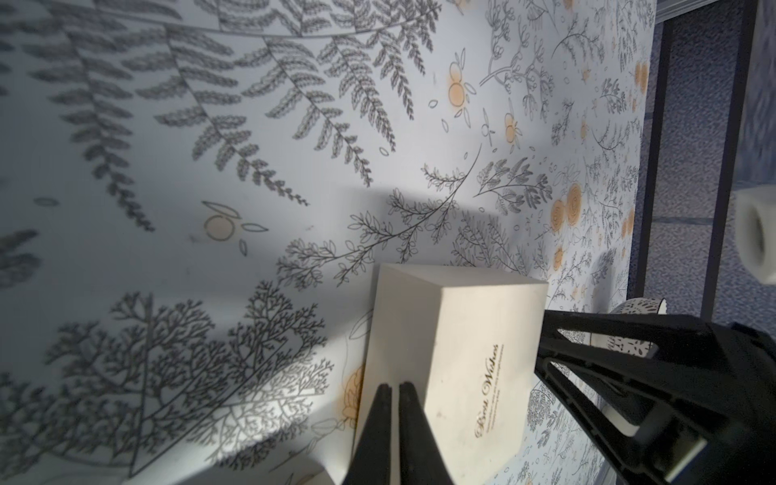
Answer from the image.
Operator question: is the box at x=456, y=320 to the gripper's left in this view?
no
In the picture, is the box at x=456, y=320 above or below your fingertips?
In the picture, the box at x=456, y=320 is above the fingertips.
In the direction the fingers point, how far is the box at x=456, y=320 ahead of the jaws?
12 mm or so.
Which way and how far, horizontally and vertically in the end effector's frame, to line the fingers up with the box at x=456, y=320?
Shift 23 mm right and 21 mm up.
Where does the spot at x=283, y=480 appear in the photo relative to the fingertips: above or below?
The spot at x=283, y=480 appears below the fingertips in the photo.
